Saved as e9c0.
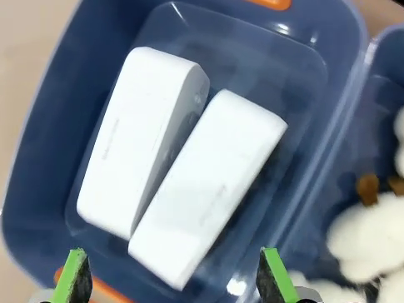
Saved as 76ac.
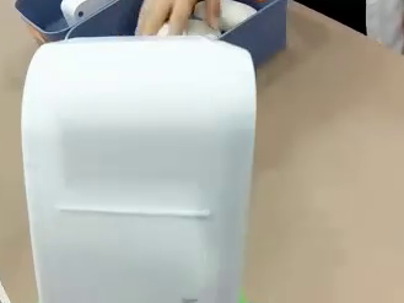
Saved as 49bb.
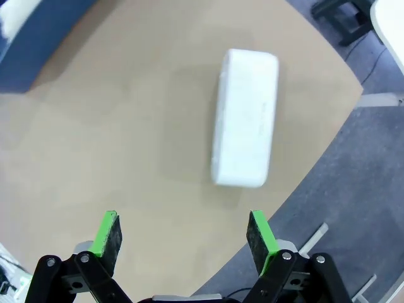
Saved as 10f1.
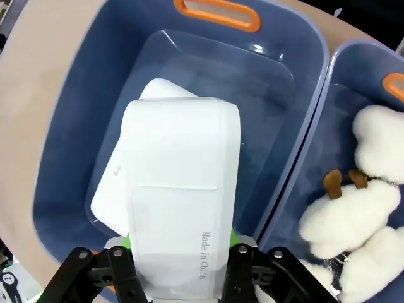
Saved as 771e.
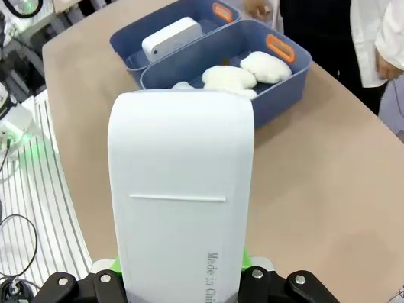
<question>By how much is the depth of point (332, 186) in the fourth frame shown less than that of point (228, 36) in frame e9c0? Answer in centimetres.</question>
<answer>10.5 cm</answer>
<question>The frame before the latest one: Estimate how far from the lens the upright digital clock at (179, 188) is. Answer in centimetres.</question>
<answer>8.7 cm</answer>
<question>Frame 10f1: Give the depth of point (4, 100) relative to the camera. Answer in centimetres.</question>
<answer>38.3 cm</answer>
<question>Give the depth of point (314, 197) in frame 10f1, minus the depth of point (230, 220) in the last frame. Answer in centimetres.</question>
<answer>13.2 cm</answer>
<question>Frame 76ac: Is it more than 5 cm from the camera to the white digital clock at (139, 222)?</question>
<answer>yes</answer>
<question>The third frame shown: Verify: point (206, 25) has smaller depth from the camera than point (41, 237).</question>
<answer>yes</answer>
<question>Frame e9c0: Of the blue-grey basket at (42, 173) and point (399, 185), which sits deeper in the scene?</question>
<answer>the blue-grey basket at (42, 173)</answer>
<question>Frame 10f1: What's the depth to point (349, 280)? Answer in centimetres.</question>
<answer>16.7 cm</answer>
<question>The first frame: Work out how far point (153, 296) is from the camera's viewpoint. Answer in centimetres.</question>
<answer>27.5 cm</answer>
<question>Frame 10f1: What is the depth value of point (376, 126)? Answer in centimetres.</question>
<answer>16.2 cm</answer>
